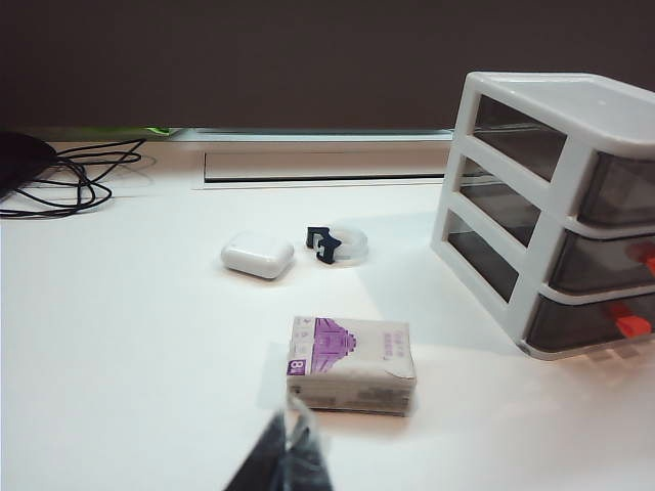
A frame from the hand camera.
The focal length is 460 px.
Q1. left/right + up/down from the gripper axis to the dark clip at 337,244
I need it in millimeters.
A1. It's 7 millimeters to the right and 116 millimeters down in the gripper's frame.

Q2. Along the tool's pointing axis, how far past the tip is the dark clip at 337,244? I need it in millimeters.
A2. Something like 291 millimeters.

